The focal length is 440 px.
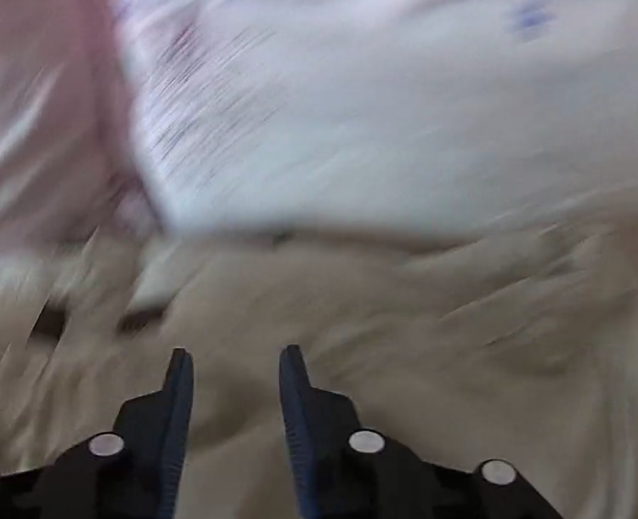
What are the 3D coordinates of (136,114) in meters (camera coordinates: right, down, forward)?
(-0.124, -0.102, 0.274)

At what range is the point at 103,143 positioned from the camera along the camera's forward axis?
0.316 metres

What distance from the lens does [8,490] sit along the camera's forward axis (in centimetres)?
5.7

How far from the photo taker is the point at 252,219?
10.67 inches

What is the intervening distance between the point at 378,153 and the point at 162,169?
15.2cm

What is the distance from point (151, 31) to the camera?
22.7cm

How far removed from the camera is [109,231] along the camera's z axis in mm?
339

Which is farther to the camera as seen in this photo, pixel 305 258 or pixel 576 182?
pixel 305 258

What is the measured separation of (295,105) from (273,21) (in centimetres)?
4.6

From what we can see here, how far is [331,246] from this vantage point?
0.261 meters

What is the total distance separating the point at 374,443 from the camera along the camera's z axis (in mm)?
78

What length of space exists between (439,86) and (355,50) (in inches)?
1.71

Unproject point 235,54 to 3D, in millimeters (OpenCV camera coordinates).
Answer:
(-41, -110, 215)

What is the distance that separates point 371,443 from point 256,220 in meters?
0.207

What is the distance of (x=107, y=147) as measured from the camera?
1.046 ft

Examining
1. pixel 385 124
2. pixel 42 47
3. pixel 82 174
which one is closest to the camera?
pixel 385 124

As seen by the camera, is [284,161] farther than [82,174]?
No

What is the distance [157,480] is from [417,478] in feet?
0.150

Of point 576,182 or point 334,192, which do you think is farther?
point 334,192

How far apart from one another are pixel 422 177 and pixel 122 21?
209 millimetres

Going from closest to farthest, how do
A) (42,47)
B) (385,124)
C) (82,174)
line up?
(385,124) → (42,47) → (82,174)

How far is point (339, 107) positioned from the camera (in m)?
0.212

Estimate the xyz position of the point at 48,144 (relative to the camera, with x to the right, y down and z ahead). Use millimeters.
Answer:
(-210, -93, 290)
